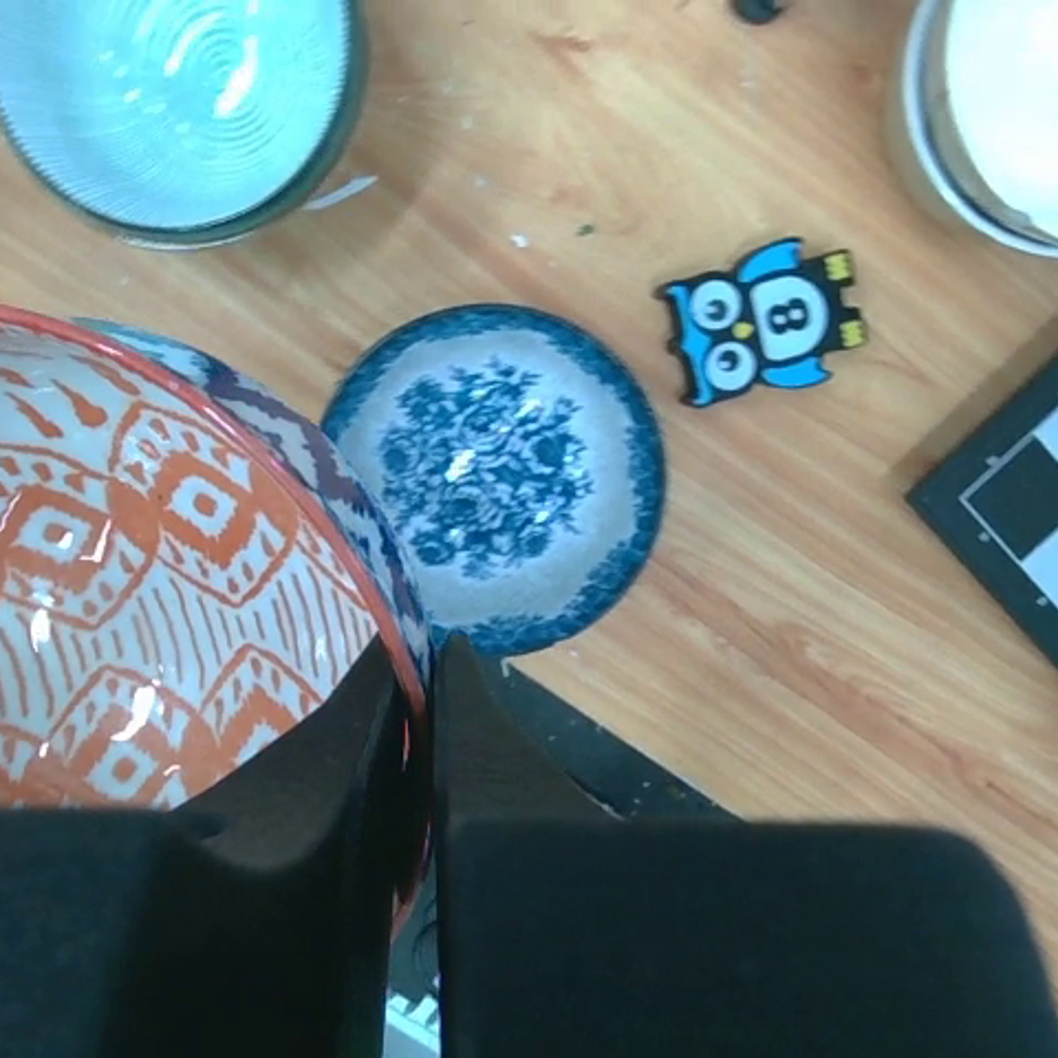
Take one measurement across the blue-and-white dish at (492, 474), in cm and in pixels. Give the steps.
Physical span ~ 11.7 cm
Edges: (429, 315), (598, 617)
Span in pixels = sqrt((598 - 429)**2 + (617 - 315)**2) = 346 px
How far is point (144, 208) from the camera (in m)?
0.29
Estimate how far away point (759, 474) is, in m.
0.38
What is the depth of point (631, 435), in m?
0.33
